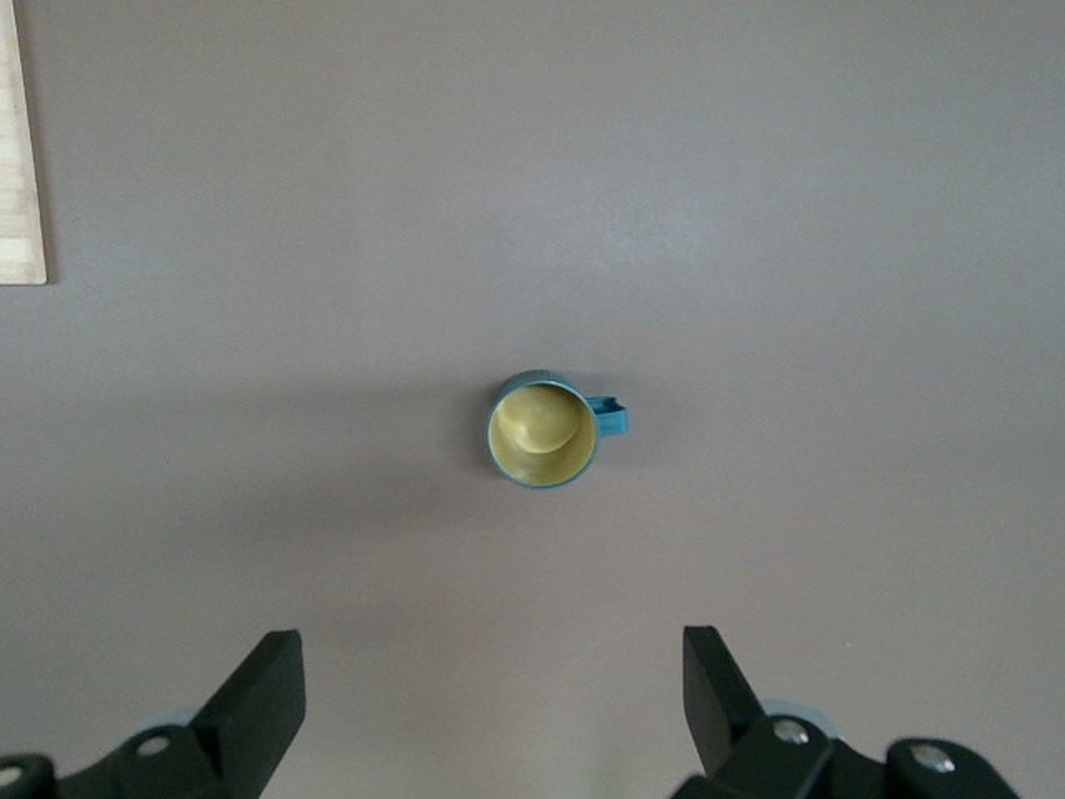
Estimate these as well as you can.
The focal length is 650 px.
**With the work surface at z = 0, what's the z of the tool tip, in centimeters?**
~39.6 cm

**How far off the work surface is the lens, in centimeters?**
~55.0 cm

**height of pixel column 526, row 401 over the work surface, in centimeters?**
~1.5 cm

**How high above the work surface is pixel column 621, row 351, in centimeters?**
~0.0 cm

